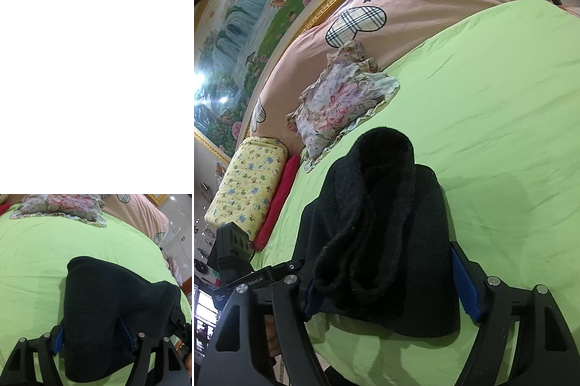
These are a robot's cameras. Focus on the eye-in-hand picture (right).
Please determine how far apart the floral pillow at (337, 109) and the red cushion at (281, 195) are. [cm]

Approx. 43.8 centimeters

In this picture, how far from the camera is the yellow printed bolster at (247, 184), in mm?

Approx. 642 millimeters

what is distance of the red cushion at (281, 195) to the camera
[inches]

Approx. 27.0 inches

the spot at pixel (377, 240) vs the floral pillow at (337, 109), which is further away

The floral pillow at (337, 109)

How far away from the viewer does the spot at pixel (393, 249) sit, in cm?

Approx. 9.3 centimeters

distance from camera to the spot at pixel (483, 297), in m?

Approx. 0.063 meters

